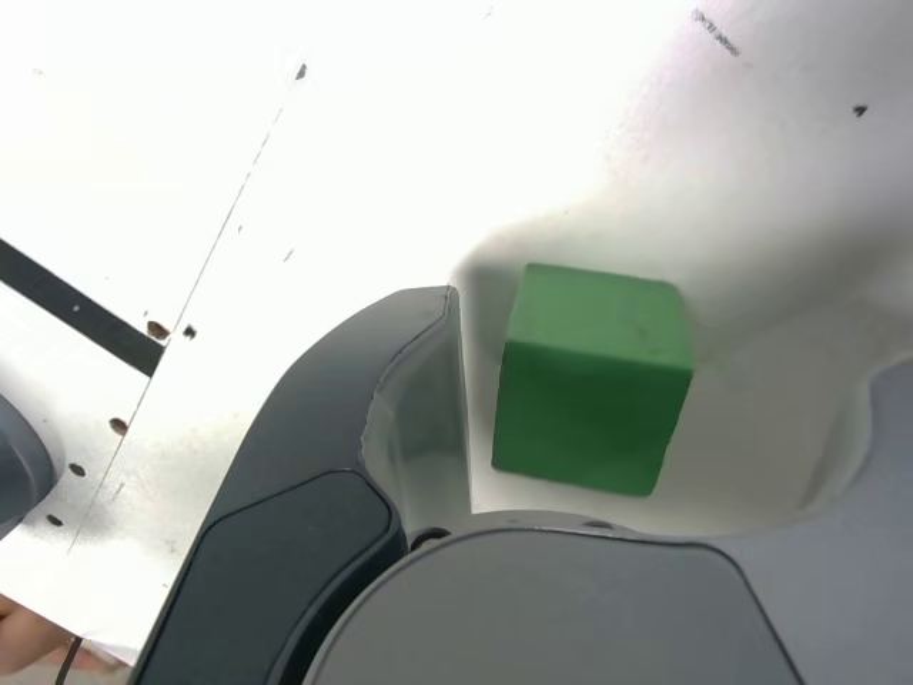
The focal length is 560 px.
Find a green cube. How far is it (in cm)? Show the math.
Location: (592, 378)
Edge pixels: (500, 365), (685, 395)
Span in the image = sqrt((685 - 500)**2 + (395 - 365)**2) = 187 px
True span ~ 3.9 cm
Depth = focal length * true span / span in the image = 560 * 3.9 / 187 = 11.7 cm
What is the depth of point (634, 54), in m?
0.12
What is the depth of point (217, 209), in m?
0.17
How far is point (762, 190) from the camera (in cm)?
12.8
